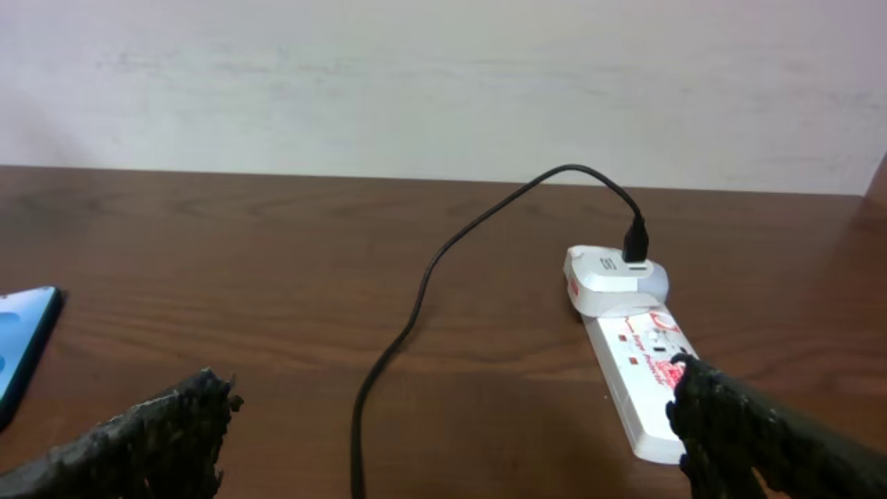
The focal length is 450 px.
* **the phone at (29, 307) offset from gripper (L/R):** Left by 0.329 metres
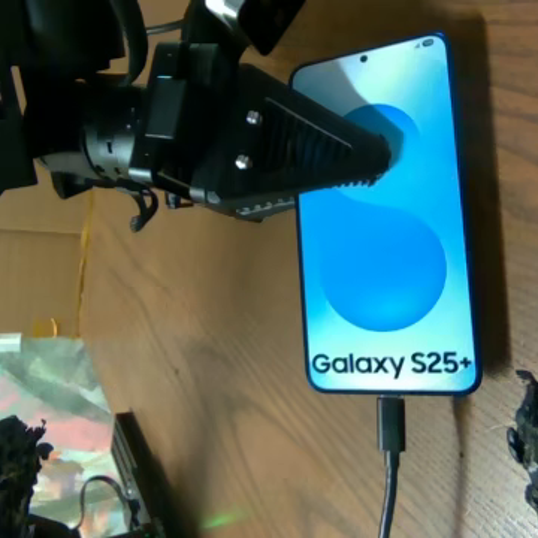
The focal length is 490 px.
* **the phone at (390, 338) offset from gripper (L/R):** Right by 0.057 metres
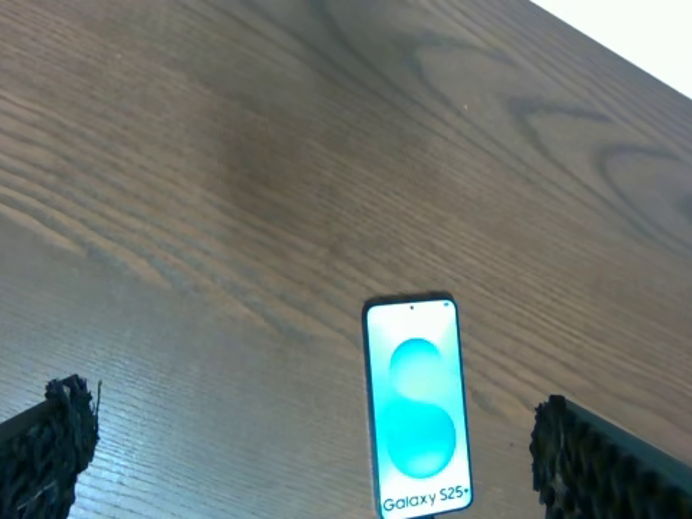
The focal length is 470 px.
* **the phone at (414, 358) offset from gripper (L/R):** Right by 0.076 metres
